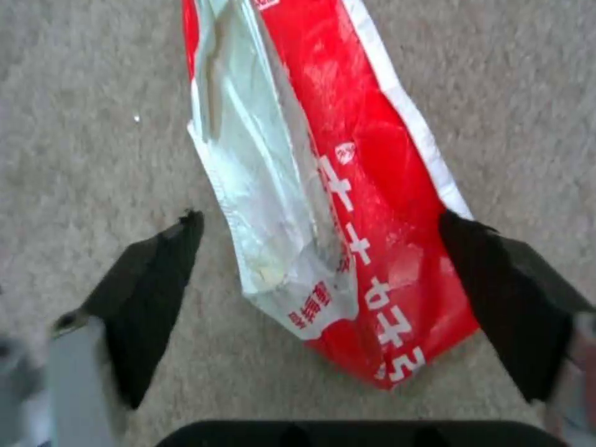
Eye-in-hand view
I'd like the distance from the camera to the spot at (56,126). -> roughly 16.8 cm
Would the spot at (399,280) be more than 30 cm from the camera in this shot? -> no
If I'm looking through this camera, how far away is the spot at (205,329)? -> roughly 14.9 cm
